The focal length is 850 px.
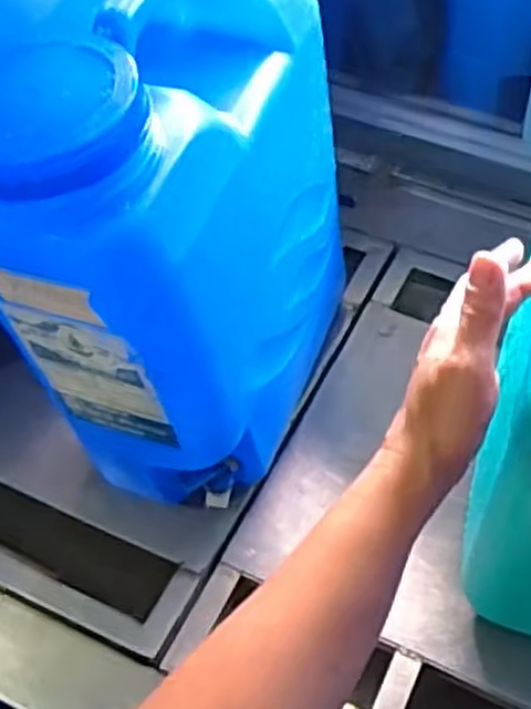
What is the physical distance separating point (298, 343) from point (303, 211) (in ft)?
0.45

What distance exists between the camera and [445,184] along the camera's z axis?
3.494 feet

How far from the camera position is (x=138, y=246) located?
1.724ft

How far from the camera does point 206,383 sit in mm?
643

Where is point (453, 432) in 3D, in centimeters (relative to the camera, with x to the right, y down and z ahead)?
(9.2, 3.8, 40.4)

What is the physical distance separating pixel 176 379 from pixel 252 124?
189 millimetres

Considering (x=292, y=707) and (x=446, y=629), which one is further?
(x=446, y=629)

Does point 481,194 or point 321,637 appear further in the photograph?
point 481,194

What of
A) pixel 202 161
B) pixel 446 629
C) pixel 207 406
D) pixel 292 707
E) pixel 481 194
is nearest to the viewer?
pixel 292 707

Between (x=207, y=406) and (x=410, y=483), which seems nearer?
(x=410, y=483)

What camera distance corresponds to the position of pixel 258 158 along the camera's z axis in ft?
2.02

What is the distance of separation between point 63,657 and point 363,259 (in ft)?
1.72

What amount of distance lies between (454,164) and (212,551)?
0.60 meters

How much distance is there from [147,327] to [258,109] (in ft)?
0.59

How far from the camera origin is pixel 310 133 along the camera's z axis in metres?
0.69

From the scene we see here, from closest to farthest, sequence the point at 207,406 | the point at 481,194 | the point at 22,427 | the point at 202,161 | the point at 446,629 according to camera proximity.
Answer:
the point at 202,161 < the point at 207,406 < the point at 446,629 < the point at 22,427 < the point at 481,194

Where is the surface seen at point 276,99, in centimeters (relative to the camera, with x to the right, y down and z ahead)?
(1.0, -18.8, 63.7)

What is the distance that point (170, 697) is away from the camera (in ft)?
1.18

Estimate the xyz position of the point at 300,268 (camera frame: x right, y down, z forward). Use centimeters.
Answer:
(3.2, -7.3, 73.1)

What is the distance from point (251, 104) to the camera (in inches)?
24.31

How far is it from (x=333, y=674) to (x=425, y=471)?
0.338 feet

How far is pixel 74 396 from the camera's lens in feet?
2.28

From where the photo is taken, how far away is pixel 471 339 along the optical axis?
398 millimetres
